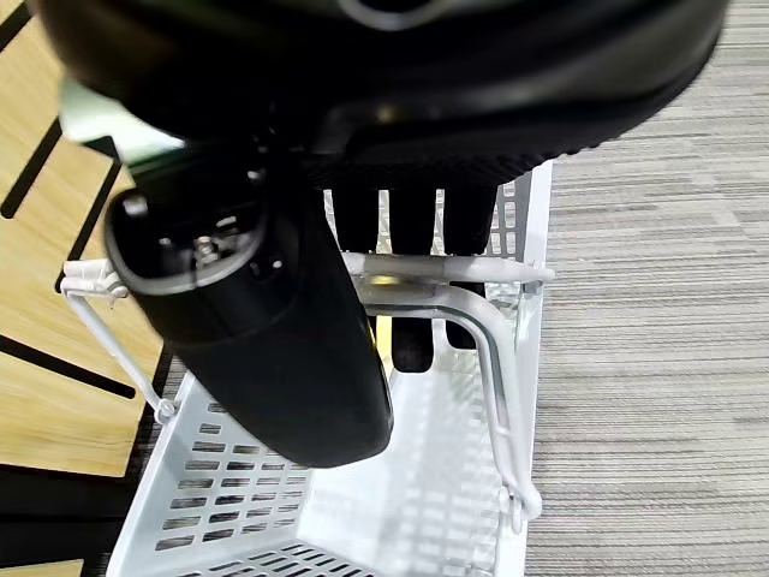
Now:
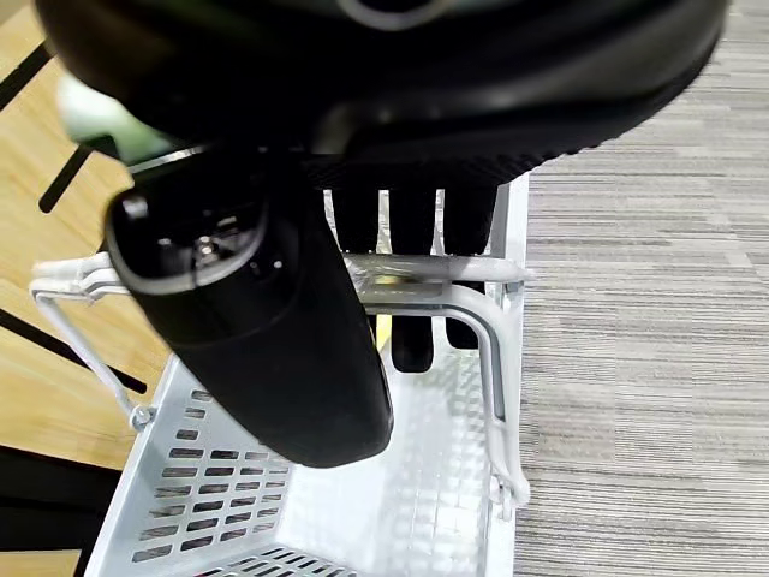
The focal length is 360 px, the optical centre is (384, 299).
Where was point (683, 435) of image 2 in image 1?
[678, 398]
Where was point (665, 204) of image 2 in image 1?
[650, 168]
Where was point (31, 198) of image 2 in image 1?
out of view
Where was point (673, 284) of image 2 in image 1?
[661, 248]
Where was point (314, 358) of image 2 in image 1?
on the gripper
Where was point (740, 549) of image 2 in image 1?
[740, 507]
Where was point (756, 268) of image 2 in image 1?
[743, 226]
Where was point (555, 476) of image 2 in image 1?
[554, 448]
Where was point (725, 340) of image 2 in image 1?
[715, 301]
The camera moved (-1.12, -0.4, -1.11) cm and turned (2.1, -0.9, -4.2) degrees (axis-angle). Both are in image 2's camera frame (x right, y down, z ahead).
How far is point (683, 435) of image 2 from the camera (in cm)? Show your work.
Match in image 1: (678, 398)
Lens distortion: small
Without the rotation = (678, 398) rotated by (-2.1, 0.9, 4.2) degrees = (682, 436)
Shift in x = 682 - 683 = -1 px, too small to triangulate
Estimated depth ≈ 55.5 cm
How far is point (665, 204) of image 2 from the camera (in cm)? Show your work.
Match in image 1: (650, 168)
Lens distortion: small
Without the rotation = (650, 168) rotated by (-2.1, 0.9, 4.2) degrees = (664, 201)
Shift in y = 201 - 204 = -3 px, too small to triangulate
Estimated depth ≈ 81.0 cm
